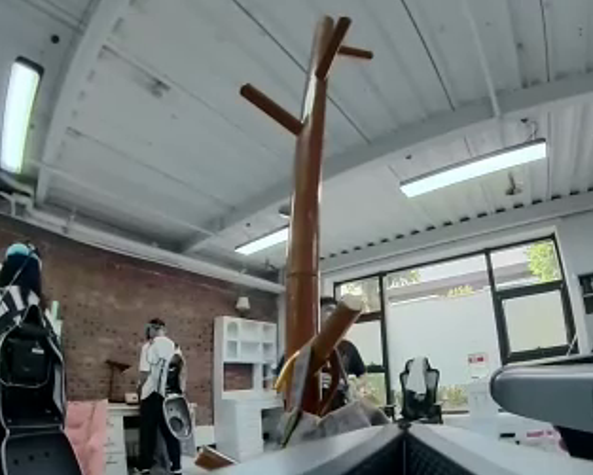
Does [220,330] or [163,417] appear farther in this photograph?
[220,330]

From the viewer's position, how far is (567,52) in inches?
47.18

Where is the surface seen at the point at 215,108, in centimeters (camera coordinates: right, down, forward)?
(-64.2, -96.0, 222.2)

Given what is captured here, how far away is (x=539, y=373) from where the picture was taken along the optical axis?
0.10 metres

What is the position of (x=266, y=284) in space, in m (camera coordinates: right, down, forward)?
(-0.504, 0.755, 4.778)

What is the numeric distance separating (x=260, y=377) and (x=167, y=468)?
2096 millimetres

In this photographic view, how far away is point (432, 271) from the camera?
359.4cm

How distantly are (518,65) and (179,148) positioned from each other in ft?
8.94

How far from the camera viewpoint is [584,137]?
5.559 ft

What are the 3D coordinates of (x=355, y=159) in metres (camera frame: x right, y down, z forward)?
(0.470, -0.670, 2.421)

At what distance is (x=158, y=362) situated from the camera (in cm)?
287.3

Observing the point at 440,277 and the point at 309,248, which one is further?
the point at 440,277

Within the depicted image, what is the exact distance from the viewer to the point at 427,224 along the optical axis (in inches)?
138.35

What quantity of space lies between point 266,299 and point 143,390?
2.58 meters

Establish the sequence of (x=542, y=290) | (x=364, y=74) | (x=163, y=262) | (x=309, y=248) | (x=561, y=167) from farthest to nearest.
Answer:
(x=163, y=262) > (x=542, y=290) > (x=561, y=167) > (x=364, y=74) > (x=309, y=248)

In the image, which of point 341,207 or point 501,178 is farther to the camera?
point 341,207

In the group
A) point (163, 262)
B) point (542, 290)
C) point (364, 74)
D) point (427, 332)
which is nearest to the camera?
point (364, 74)

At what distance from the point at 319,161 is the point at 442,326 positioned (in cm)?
363.7

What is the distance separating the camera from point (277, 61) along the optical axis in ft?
5.98

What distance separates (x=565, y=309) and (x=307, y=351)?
3.71 m

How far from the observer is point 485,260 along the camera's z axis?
3.11 metres

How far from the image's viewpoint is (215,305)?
4.47m

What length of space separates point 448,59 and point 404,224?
2.30 metres
